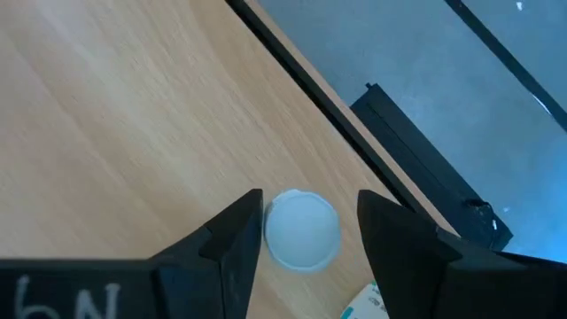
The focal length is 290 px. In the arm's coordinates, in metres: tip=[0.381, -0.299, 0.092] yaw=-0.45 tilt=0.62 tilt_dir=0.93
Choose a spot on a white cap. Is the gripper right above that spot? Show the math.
White cap: at (302, 228)
Spot straight below the gripper: (311, 206)
Gap right in the image: about -0.005 m
Gap up in the image: about -0.007 m
Image right, in the arm's axes = (cos(yaw), sin(yaw)) = (cos(-0.45), sin(-0.45)) = (0.900, -0.435)
Image up, in the arm's axes = (-sin(yaw), cos(yaw)) = (0.435, 0.900)
Move = gap right * image right + gap up * image up = -0.005 * (0.900, -0.435) + (-0.007) * (0.435, 0.900) = (-0.008, -0.004) m
New position = tip + move = (0.381, -0.299) + (-0.008, -0.004) = (0.373, -0.303) m
Length of the move = sqrt((-0.008)^2 + (-0.004)^2) = 0.009 m
Lined up (within 0.02 m)? 0.009 < 0.02, so yes
